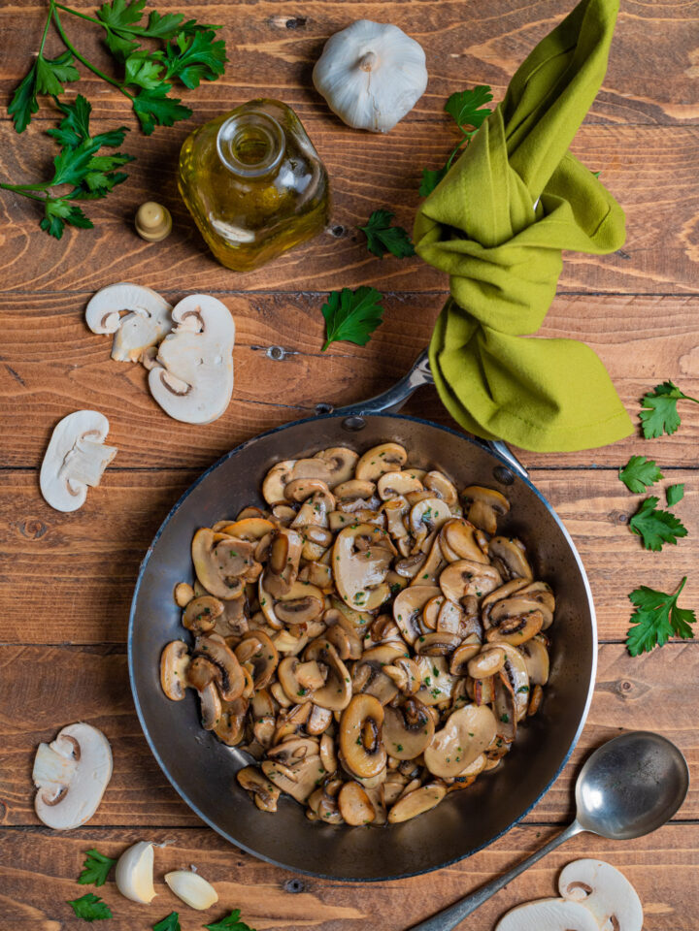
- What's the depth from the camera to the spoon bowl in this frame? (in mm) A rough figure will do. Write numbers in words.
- Five hundred ninety-five millimetres
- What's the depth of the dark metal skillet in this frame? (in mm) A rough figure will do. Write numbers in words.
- Five hundred eighty-five millimetres
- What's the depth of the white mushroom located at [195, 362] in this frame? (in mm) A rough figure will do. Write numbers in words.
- Five hundred ninety-nine millimetres
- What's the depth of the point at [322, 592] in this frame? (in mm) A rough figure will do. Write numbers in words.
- Five hundred eighty-six millimetres
